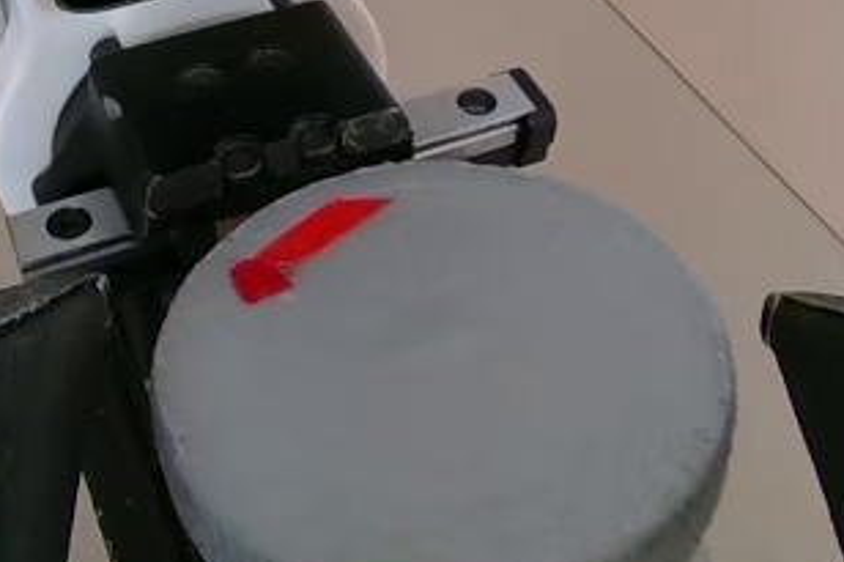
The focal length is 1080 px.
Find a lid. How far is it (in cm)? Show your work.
Position in the image: (434, 401)
Opposite edges: (157, 413), (733, 413)
Apparent size = 733 − 157 = 576 px
True size ≈ 4.6 cm
Distance = focal length × true size ÷ apparent size = 1080 × 4.6 ÷ 576 = 8.6 cm
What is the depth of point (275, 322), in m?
0.09
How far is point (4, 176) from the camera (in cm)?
15.8
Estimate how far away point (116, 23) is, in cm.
14.1
